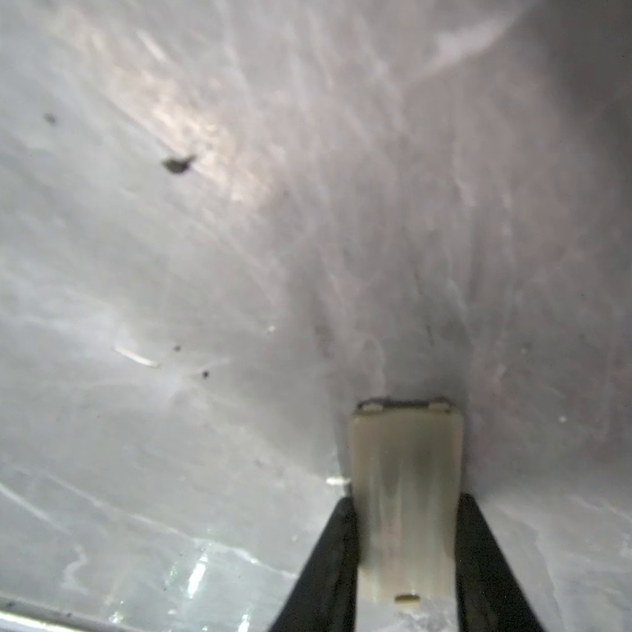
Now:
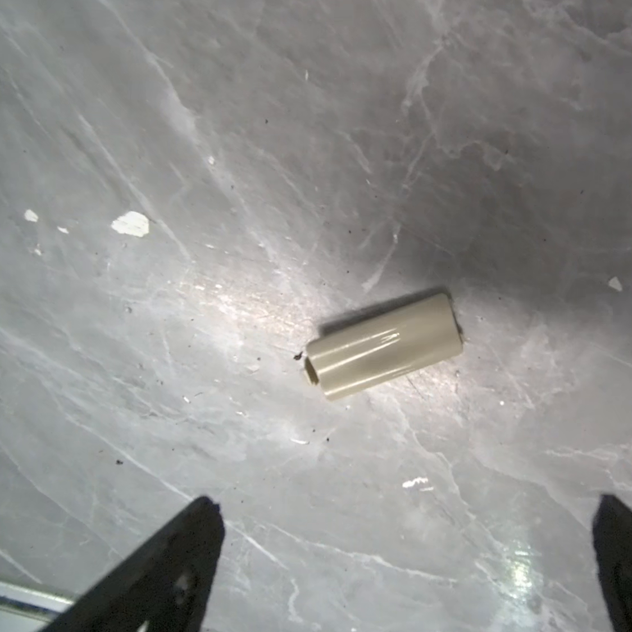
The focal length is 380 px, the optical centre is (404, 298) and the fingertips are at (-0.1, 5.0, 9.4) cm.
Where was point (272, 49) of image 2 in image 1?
out of view
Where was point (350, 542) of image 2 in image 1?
[201, 526]
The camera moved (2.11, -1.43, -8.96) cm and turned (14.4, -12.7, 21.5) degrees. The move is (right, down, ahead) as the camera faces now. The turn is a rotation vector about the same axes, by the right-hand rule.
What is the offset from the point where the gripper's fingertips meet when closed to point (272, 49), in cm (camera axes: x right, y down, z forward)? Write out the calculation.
Same point in image 1: out of view, so can't triangulate
Depth ≈ 11.8 cm
Right of the camera ≈ -4.2 cm
Down from the camera ≈ -7.3 cm
From the fingertips = (right, down, depth) − fingertips = (-4.2, -7.3, 11.8) − (-0.1, 5.0, 9.4) = (-4.1, -12.3, 2.4) cm
Would the fingertips close on that exact spot? no
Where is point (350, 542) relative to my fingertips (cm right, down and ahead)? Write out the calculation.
Same point in image 1: (201, 526)
Lens distortion: small
Without the rotation = (201, 526) rotated by (-14.4, 12.7, -21.5) degrees = (392, 714)
Parallax in y = 714 − 542 = 172 px
Pixels from centre = 714 − 298 = 416 px
Depth = (focal length × move down − pixels from centre × move ahead) / parallax = (380 × (-1.43) − 416 × (-8.96)) / 172 = (-543.4 − (-3727.36)) / 172 = 3183.96 / 172 = 18.5 cm
Right of the camera ≈ -2.7 cm
Down from the camera ≈ 11.2 cm
From the fingertips = (right, down, depth) − fingertips = (-2.7, 11.2, 18.5) − (-0.1, 5.0, 9.4) = (-2.6, 6.2, 9.1) cm
Would the fingertips close on that exact spot? no
